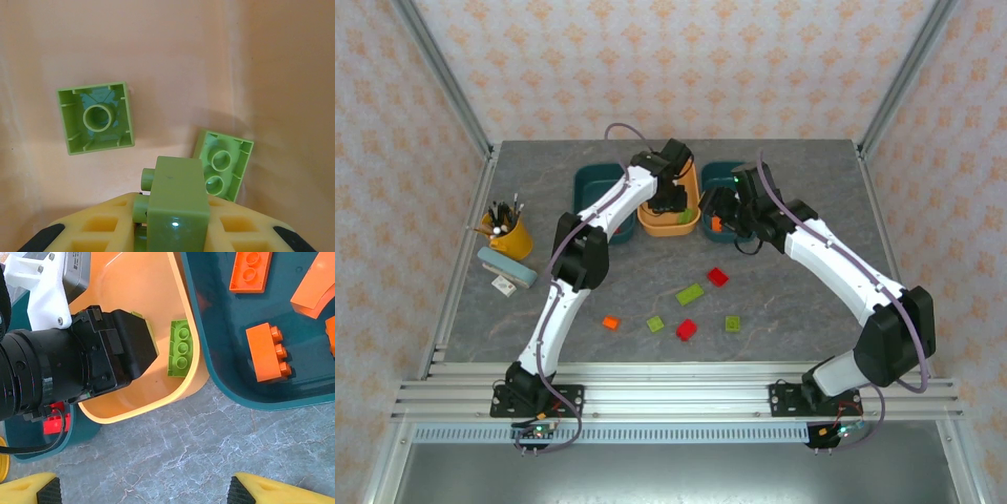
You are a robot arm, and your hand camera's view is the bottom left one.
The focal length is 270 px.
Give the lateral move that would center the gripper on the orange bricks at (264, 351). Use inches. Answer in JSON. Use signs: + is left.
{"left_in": -4.0}
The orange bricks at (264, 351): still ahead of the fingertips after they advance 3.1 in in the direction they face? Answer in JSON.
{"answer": true}
